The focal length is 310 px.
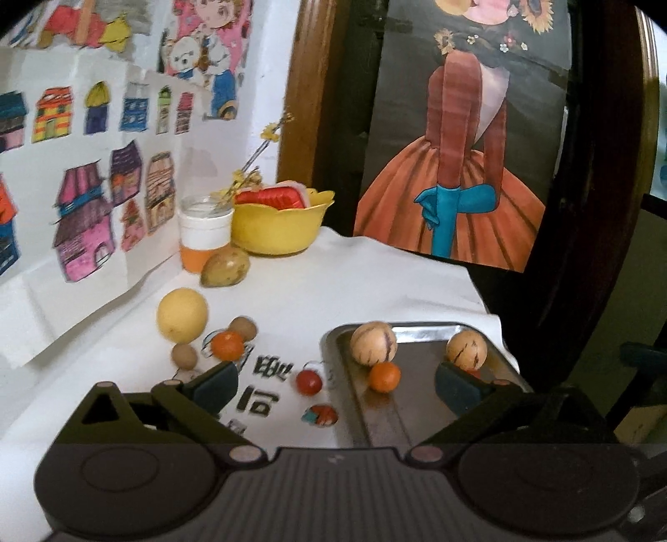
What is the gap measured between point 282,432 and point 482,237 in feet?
2.814

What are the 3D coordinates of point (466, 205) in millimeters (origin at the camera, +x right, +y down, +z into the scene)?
(383, -248, 829)

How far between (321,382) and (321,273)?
0.252 meters

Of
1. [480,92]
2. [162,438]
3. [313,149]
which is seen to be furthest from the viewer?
[480,92]

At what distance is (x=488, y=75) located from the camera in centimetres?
64.0

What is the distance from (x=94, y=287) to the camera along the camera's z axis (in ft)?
0.812

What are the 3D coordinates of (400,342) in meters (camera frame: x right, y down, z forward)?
(0.076, 0.061, 0.355)

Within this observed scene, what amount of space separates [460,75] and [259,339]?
2.762 ft

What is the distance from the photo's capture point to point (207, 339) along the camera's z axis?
31.3 centimetres

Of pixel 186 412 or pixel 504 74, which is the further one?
pixel 504 74

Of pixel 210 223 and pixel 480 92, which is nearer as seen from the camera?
pixel 210 223

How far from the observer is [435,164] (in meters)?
0.783

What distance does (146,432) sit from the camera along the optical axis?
0.199ft

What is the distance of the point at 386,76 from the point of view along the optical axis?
679mm

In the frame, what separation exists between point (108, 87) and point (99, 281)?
0.201 meters

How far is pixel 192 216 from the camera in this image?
388 millimetres

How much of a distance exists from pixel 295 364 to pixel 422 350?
0.147 m

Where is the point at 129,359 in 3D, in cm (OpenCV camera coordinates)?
(-20.9, 7.0, 25.6)

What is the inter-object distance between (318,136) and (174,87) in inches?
14.12

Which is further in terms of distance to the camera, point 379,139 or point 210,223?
point 379,139

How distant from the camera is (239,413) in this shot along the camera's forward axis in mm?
236

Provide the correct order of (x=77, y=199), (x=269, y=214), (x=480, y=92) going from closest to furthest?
(x=77, y=199), (x=269, y=214), (x=480, y=92)

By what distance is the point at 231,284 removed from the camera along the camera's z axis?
41.3 centimetres
